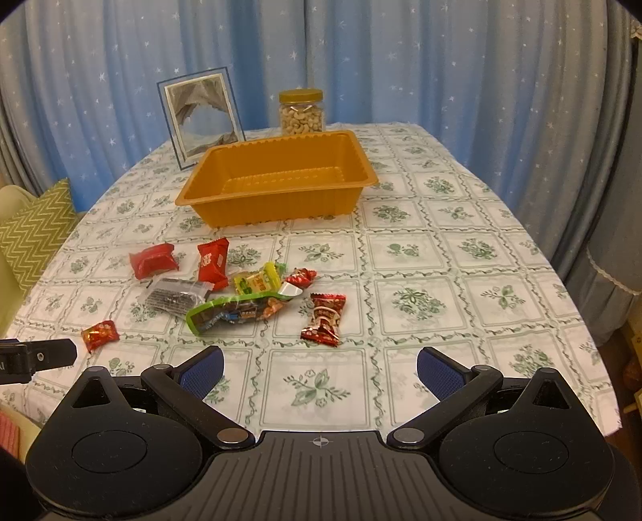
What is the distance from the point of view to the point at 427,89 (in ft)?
2.524

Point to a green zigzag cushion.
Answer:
(34, 233)

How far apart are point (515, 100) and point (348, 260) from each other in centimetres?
86.1

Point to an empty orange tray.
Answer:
[277, 180]

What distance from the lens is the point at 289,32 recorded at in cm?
62.0

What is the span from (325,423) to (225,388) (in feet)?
0.296

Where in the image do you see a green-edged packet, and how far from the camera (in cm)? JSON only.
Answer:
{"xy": [237, 311], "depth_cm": 27.1}

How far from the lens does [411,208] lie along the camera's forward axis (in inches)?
16.82

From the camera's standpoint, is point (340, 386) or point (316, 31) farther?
point (316, 31)

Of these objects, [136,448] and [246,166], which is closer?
[136,448]

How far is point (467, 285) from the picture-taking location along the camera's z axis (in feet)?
0.997

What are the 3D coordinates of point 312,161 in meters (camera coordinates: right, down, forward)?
(-0.014, -0.212, 0.524)

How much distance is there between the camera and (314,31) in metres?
0.632

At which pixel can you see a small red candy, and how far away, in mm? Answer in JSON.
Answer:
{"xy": [100, 335], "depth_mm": 261}

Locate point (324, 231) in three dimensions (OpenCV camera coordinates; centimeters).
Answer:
(0.5, -6.0, 39.3)

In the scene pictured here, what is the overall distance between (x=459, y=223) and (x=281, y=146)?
33.3 centimetres

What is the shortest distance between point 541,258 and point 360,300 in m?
0.263

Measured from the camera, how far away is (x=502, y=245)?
35.0 centimetres

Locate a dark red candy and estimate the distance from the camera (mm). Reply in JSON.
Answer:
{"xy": [325, 319], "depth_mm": 269}

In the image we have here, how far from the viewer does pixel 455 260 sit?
0.333 meters

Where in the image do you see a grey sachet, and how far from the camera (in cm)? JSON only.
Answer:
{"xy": [177, 297], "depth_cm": 29.1}

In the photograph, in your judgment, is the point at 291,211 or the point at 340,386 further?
the point at 291,211

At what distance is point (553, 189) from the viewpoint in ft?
3.111
